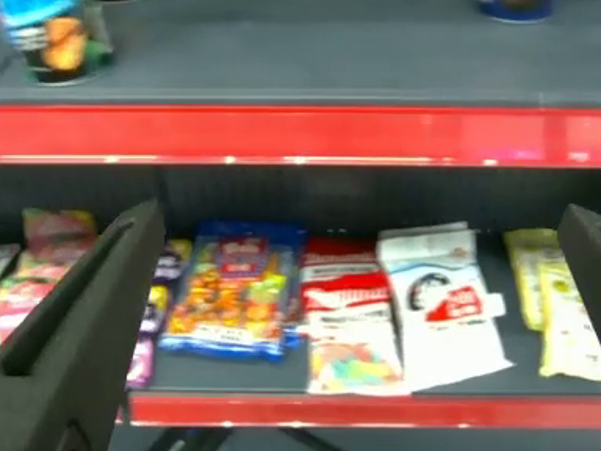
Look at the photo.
depth reading for pixel x=564, y=356: 63.8 centimeters.
depth reading for pixel x=388, y=30: 44.7 centimeters.
pixel x=459, y=79 camera distance: 37.4 centimeters.
true distance pixel x=564, y=356 to pixel x=238, y=317: 42.6 centimeters.
estimated depth of pixel x=216, y=252: 76.2 centimeters.
estimated depth of pixel x=3, y=60: 42.6 centimeters.
measured depth of pixel x=238, y=317: 68.2 centimeters.
